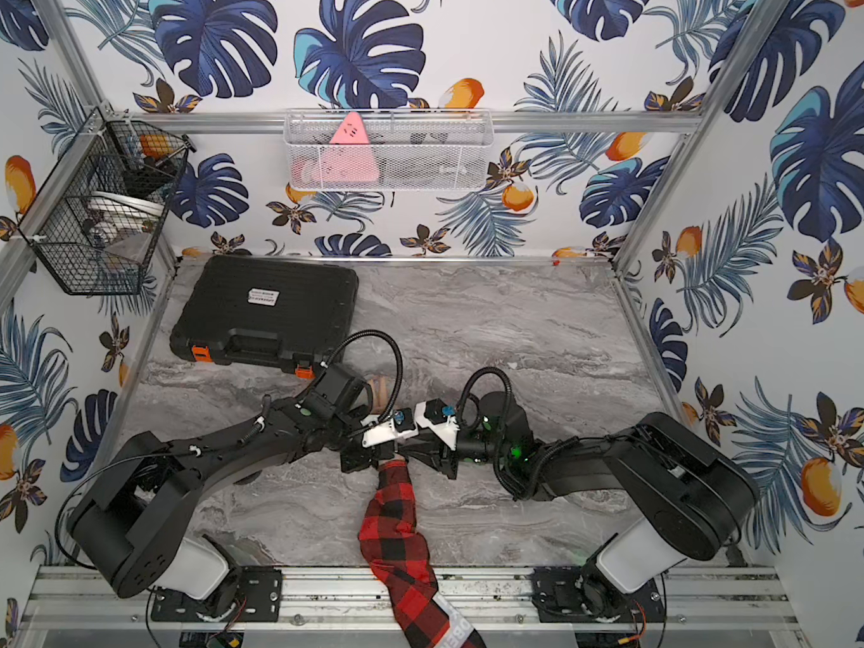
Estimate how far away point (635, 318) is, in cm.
118.2
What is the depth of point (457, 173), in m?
0.914
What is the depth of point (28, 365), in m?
0.764
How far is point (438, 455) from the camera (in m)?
0.795
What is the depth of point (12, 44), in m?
0.733
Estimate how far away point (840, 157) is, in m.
0.677
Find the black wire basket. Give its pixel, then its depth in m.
(97, 223), 0.844 m
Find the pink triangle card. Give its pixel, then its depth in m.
(349, 158), 0.928 m
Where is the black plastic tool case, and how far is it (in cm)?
(282, 311), 106.7 cm
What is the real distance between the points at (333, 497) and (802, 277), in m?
0.845
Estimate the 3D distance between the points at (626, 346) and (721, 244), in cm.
28.3
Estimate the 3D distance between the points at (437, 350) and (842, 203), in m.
0.698
